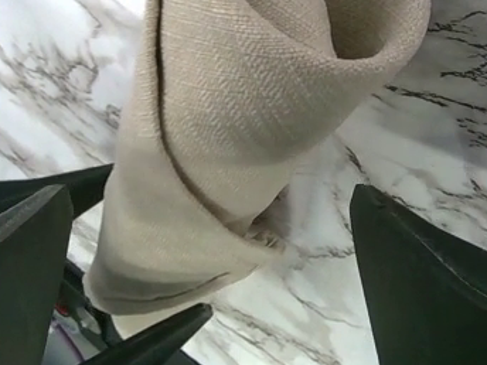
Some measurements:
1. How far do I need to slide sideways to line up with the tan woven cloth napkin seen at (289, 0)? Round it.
Around 2 cm right.
